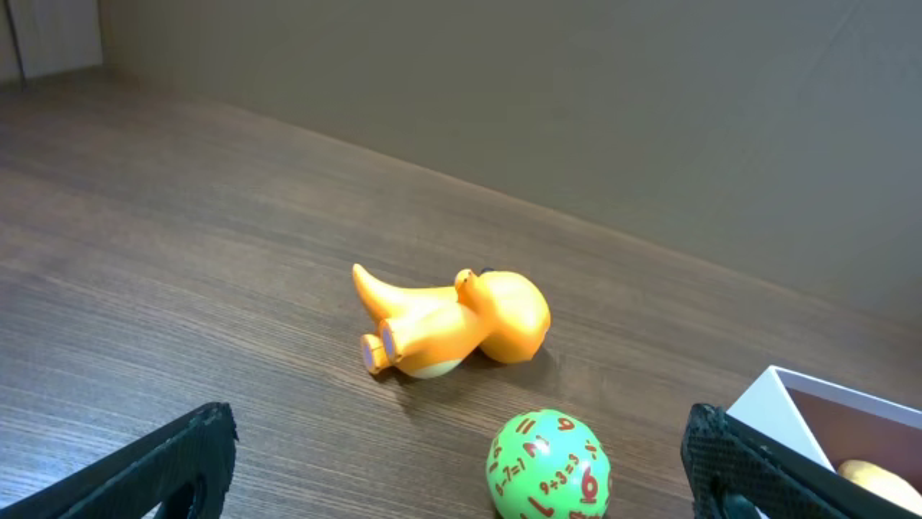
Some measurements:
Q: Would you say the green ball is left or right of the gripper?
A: right
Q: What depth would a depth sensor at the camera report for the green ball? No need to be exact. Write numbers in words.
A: two hundred twenty-five millimetres
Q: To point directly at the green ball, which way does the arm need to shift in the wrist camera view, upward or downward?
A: down
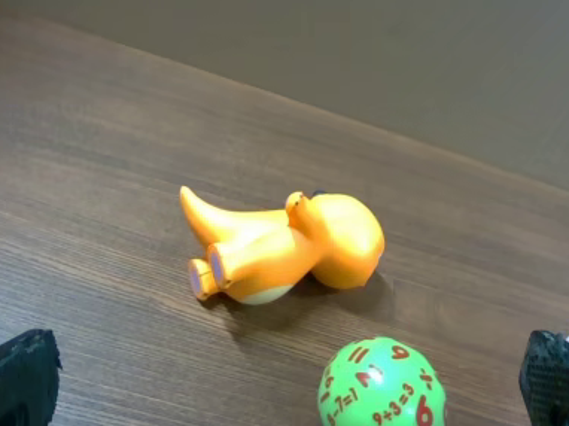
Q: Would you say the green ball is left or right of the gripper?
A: right
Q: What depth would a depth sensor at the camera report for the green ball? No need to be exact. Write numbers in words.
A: two hundred twenty-eight millimetres
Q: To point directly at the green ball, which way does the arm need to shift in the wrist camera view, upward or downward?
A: down
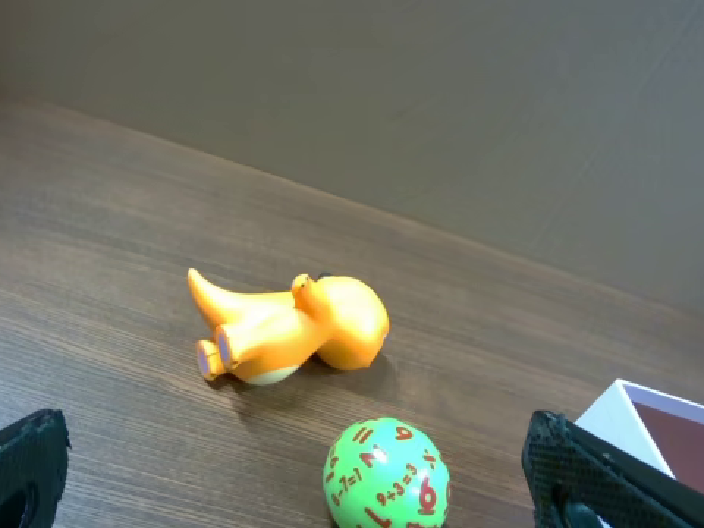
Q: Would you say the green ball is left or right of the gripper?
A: right
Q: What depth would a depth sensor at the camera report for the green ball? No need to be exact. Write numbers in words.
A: two hundred twenty-four millimetres
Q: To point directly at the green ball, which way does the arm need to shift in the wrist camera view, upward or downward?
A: down
